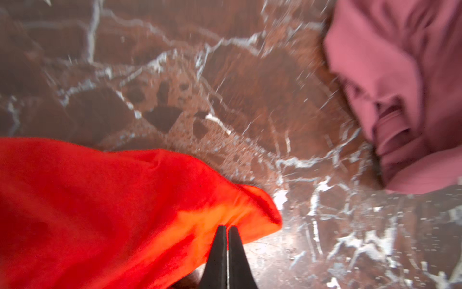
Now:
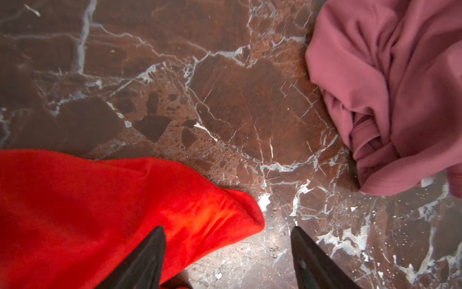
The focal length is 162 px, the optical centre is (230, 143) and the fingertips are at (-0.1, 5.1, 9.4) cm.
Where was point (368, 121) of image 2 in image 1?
[396, 112]
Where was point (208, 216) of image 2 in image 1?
[221, 212]
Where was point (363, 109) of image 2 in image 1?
[390, 99]
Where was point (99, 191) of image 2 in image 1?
[107, 183]
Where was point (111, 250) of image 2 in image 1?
[119, 247]
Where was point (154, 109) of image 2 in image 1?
[164, 99]
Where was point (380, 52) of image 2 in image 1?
[411, 35]
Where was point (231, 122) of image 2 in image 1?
[245, 113]
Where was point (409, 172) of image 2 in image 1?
[445, 167]
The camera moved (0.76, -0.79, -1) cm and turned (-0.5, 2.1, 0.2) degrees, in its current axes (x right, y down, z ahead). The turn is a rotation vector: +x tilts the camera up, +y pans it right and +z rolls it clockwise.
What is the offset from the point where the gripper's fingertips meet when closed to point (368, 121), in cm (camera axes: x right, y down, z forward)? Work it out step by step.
In image 1: (396, 112)
Lens distortion: small
With the camera's turn undone = (396, 112) rotated by (0.5, -2.1, -0.2) degrees = (384, 111)
Shift in x = 384 - 368 = 16 px
Pixels from centre = 384 - 230 = 154 px
Depth = (focal length · move right - pixels from centre · move ahead) / shift = (162 · 0.76 - 154 · (-1)) / 16 = (123.12 - (-154)) / 16 = 277.12 / 16 = 17.3 cm
Right of the camera ≈ 14.8 cm
Down from the camera ≈ -2.2 cm
From the fingertips = (right, down, depth) - fingertips = (14.8, -2.2, 17.3) - (-0.1, 5.1, 9.4) = (14.9, -7.3, 7.9) cm
Between the fingers? no
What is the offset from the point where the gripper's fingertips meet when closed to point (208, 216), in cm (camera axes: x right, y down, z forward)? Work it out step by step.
In image 1: (221, 212)
Lens distortion: small
With the camera's turn undone = (221, 212) rotated by (0.5, -2.1, -0.2) degrees = (215, 211)
Shift in x = 215 - 208 = 7 px, too small to triangulate
Depth by eye ≈ 14.4 cm
Right of the camera ≈ -1.9 cm
Down from the camera ≈ 6.0 cm
From the fingertips = (right, down, depth) - fingertips = (-1.9, 6.0, 14.4) - (-0.1, 5.1, 9.4) = (-1.8, 0.9, 5.0) cm
Between the fingers? no
